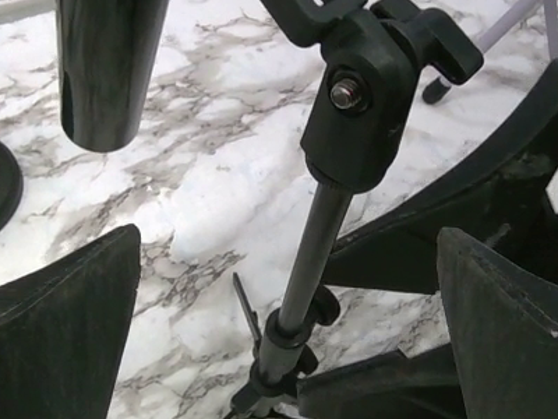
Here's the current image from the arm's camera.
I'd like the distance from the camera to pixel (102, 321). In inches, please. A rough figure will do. 5 inches
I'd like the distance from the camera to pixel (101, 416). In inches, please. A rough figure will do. 5 inches
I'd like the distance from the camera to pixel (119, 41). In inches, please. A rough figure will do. 7 inches
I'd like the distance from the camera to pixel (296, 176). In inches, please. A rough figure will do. 18 inches
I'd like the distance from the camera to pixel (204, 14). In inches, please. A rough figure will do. 22 inches
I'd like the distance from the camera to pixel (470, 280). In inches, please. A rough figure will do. 5 inches
